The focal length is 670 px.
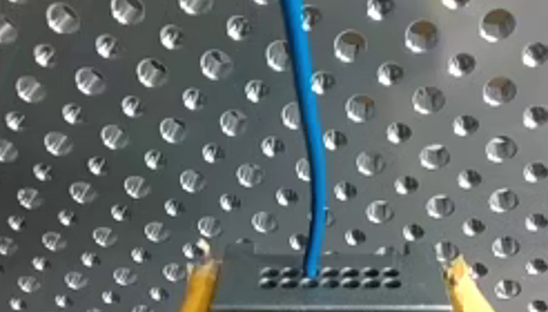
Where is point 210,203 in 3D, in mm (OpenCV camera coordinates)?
(-22, 16, 231)

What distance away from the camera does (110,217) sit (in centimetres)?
24.1

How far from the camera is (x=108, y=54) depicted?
20.5 centimetres

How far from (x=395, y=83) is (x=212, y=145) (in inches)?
2.50

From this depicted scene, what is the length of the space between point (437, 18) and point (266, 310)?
0.346 feet

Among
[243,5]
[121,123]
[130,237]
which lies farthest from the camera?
[130,237]

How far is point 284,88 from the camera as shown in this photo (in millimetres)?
201

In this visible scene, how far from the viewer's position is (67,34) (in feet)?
0.664

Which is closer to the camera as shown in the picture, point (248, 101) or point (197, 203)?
point (248, 101)

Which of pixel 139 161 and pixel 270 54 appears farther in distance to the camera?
pixel 139 161

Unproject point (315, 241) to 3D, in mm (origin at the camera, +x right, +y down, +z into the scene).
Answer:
(7, 15, 118)

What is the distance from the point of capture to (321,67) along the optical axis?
196 millimetres

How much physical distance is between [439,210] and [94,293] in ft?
0.451

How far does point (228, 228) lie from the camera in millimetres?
236

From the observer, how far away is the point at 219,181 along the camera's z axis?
0.225m

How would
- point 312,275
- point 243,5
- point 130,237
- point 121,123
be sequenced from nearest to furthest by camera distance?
point 312,275
point 243,5
point 121,123
point 130,237

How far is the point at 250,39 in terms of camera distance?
0.638 ft

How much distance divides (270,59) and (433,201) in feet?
0.238

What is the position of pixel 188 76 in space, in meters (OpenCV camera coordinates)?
(-0.026, -0.024, 0.205)

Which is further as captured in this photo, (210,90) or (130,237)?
(130,237)

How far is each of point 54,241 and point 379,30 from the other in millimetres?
146

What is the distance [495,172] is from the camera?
0.207 metres

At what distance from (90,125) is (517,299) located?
6.28 inches
